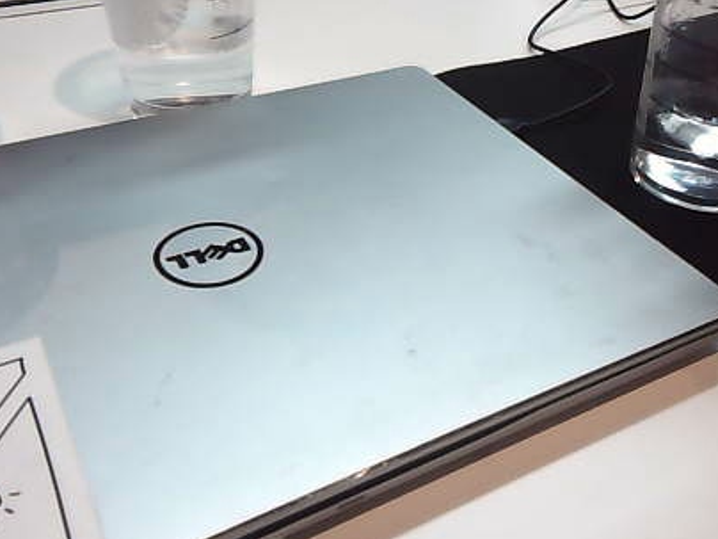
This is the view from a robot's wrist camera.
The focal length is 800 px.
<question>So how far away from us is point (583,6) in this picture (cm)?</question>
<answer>About 58.3 centimeters.</answer>
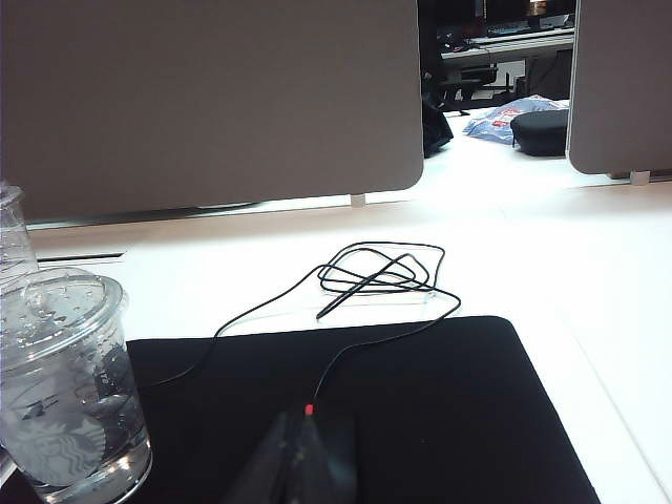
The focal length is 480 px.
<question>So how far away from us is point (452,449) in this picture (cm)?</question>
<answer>About 29.6 centimeters.</answer>
